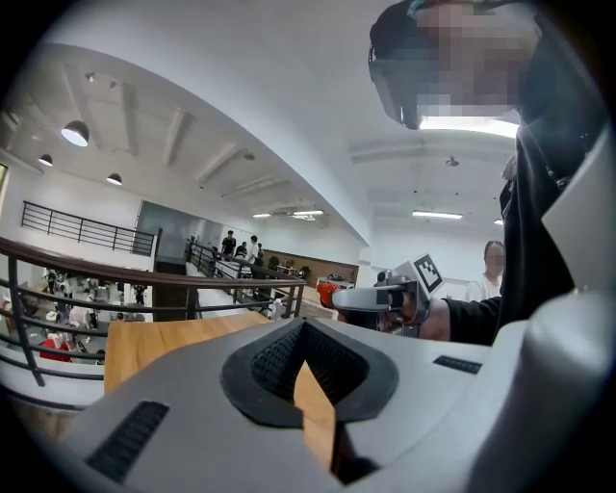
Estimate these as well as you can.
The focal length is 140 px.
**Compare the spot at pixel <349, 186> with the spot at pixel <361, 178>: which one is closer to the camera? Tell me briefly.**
The spot at pixel <349, 186>, it seems.

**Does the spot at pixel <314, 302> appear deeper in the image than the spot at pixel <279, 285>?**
Yes

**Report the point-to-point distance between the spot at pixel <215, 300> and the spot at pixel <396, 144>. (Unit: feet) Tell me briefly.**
Somewhere around 13 feet.

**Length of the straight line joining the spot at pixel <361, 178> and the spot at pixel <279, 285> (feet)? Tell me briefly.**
Around 9 feet.

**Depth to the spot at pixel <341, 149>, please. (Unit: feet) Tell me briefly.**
Around 7 feet.

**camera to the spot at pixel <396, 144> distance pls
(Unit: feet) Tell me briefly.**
Around 6 feet.

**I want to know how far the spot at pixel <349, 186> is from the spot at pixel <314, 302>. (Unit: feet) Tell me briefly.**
About 6 feet, straight-line.

